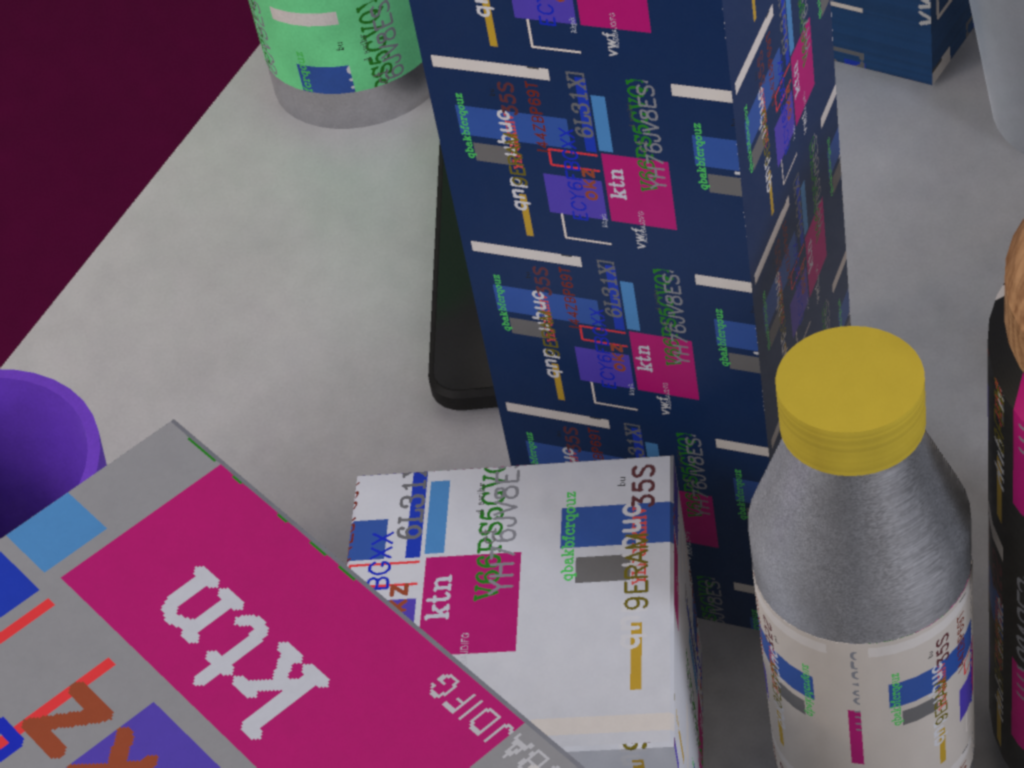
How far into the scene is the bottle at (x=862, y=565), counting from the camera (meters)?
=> Approx. 0.489 metres
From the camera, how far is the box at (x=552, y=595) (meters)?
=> Approx. 0.534 metres
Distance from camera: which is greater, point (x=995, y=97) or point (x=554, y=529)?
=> Point (x=995, y=97)
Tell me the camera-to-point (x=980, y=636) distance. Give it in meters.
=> Approx. 0.603 metres
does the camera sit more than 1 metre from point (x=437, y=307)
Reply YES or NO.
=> NO
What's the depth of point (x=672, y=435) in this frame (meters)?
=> Approx. 0.569 metres
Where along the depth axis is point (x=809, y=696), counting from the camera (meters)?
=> Approx. 0.523 metres
